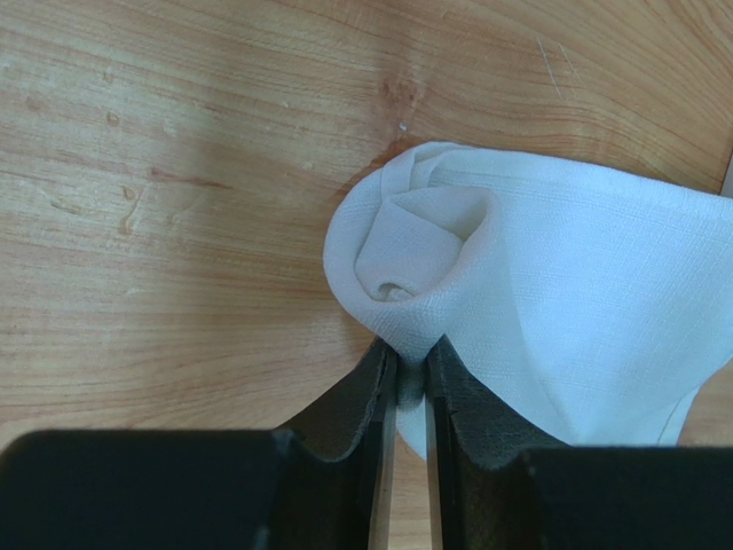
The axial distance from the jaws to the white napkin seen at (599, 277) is 4.4 cm.
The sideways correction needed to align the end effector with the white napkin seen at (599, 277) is 7.3 cm to the right.
